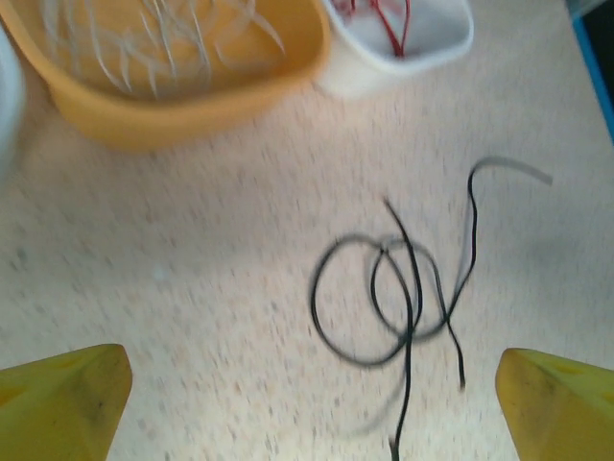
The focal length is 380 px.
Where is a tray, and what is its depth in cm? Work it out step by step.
Pixel: (191, 106)
Endpoints: (39, 75), (313, 75)
Span in pixels = 313 − 39 = 274 px
Actual span ≈ 12.9 cm
Depth = focal length × actual span / span in pixels = 380 × 12.9 / 274 = 17.9 cm
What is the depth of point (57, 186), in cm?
19.6
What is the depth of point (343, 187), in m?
0.29
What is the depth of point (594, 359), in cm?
38.8
